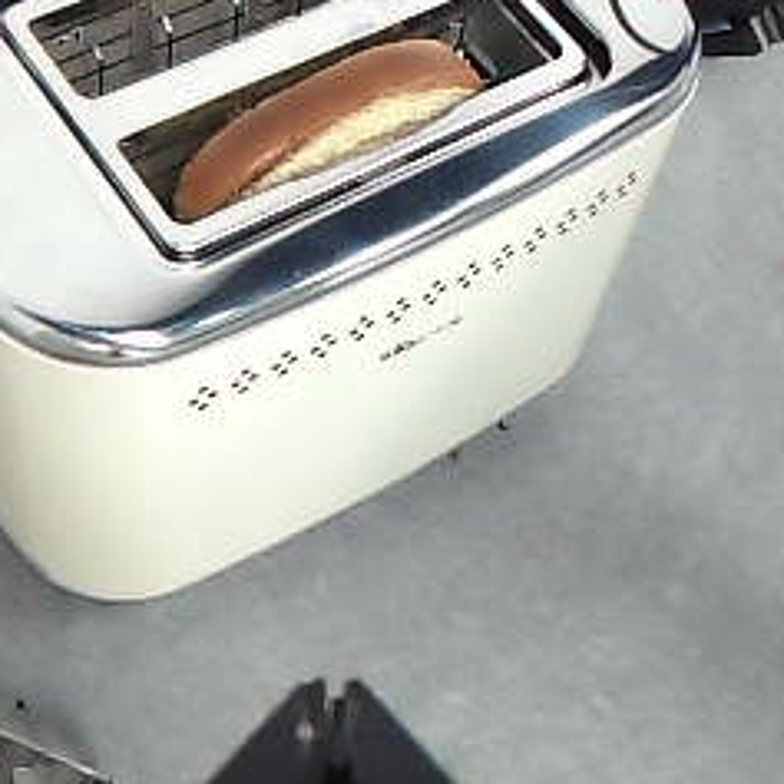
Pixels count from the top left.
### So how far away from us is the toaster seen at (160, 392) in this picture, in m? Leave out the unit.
0.408

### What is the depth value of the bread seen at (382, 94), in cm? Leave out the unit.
42.7

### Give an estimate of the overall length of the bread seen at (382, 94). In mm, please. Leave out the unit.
91

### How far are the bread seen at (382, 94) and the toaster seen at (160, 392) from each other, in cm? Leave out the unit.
10.7

